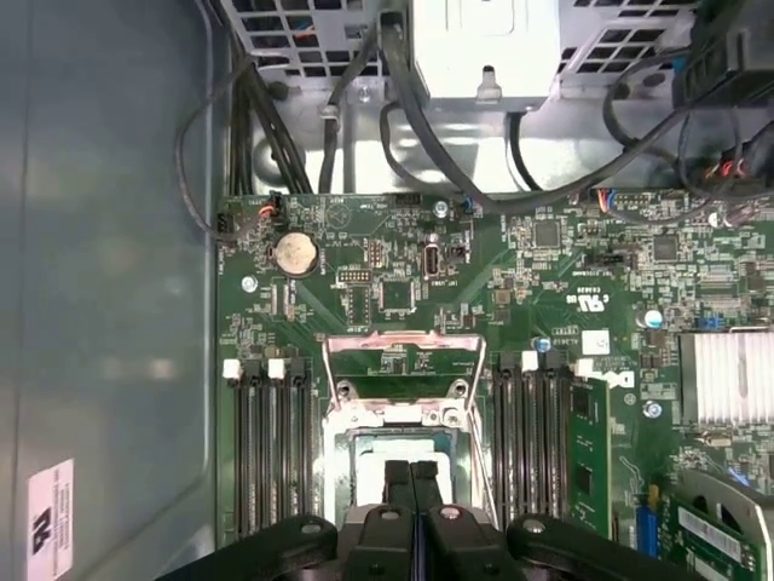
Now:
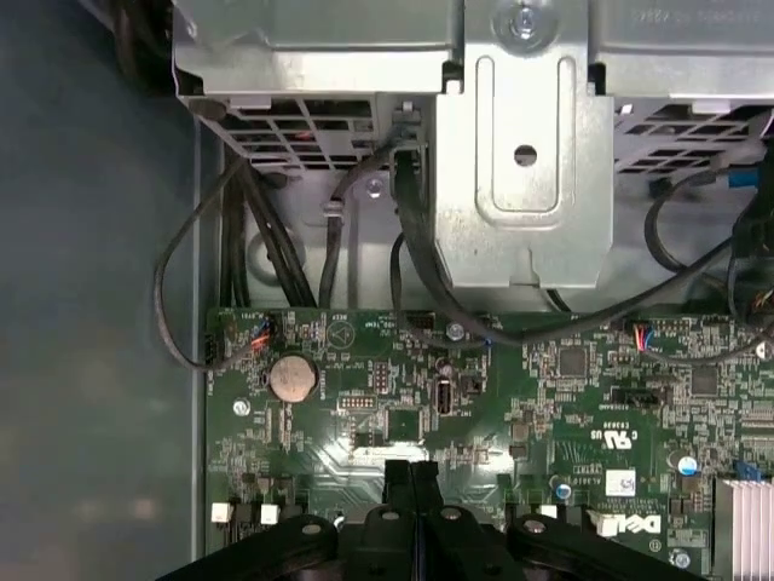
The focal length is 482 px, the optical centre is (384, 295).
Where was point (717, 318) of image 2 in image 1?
[673, 193]
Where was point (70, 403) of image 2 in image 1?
[110, 198]
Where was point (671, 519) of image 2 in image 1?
[643, 374]
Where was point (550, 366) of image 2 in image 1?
[527, 238]
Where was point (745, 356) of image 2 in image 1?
[699, 225]
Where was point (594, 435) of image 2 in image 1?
[569, 299]
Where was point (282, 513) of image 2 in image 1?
[289, 371]
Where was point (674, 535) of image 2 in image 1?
[646, 389]
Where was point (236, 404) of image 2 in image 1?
[244, 281]
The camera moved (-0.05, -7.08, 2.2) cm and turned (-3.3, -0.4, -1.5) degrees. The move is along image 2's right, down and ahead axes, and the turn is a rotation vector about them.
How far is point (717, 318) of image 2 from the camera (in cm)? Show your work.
Same point in image 1: (673, 193)
Lens distortion: small
With the camera's turn undone = (673, 193) rotated by (3.3, 0.4, 1.5) degrees = (685, 171)
Disparity in y = 171 - 318 = -147 px
Pixels from centre = 171 - 295 = -124 px
Depth = (focal length · move down - pixels from centre · move ahead) / disparity = (482 · (-7.08) - (-124) · 2.2) / (-147) = (-3412.56 - (-272.8)) / (-147) = -3139.76 / (-147) = 21.4 cm
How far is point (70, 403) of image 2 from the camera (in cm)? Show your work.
Same point in image 1: (110, 198)
Lens distortion: small
With the camera's turn undone = (110, 198) rotated by (3.3, 0.4, 1.5) degrees = (114, 162)
Disparity in y = 162 - 403 = -241 px
Pixels from centre = 162 - 295 = -133 px
Depth = (focal length · move down - pixels from centre · move ahead) / disparity = (482 · (-7.08) - (-133) · 2.2) / (-241) = (-3412.56 - (-292.6)) / (-241) = -3119.96 / (-241) = 12.9 cm
